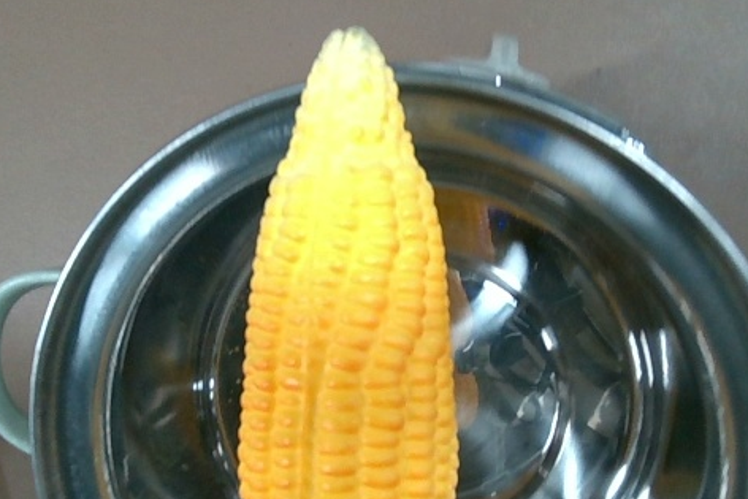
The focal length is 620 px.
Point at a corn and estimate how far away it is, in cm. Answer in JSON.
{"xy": [344, 430], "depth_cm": 12.3}
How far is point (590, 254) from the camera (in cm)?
20.0
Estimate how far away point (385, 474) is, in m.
0.125
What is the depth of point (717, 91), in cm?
26.4
